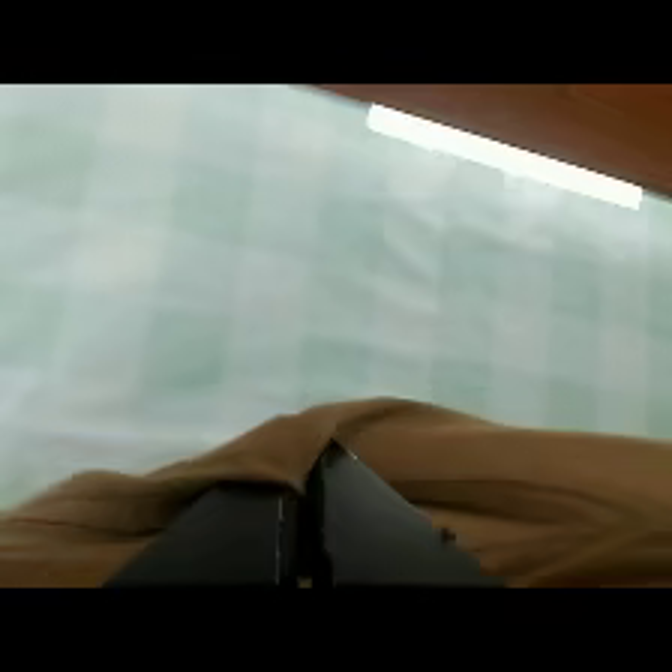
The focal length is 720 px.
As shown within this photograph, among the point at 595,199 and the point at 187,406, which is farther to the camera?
the point at 595,199

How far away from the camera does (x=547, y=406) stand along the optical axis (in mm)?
429

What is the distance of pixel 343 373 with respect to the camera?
0.384 metres

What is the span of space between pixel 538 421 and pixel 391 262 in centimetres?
13.0

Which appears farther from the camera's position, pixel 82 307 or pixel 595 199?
pixel 595 199

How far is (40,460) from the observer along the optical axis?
0.322 metres

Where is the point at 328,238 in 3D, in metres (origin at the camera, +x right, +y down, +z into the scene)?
(0.008, -0.060, 0.393)

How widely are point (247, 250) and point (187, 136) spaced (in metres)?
0.066

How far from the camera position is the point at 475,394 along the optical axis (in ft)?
1.350

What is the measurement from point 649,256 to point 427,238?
0.171 m

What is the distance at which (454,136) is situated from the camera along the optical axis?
43.8 cm

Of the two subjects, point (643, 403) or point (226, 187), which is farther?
point (643, 403)

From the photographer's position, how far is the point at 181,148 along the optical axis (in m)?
0.369

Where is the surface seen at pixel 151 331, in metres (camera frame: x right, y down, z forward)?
(-0.078, -0.008, 0.349)

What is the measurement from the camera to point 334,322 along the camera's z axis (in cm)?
38.7

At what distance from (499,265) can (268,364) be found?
0.161 metres

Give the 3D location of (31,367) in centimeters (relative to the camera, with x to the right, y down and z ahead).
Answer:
(-12.8, 0.9, 32.6)

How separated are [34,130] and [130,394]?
0.439ft

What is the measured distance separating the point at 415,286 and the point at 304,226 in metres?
0.073

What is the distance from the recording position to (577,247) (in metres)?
0.460

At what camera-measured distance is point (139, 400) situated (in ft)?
1.122
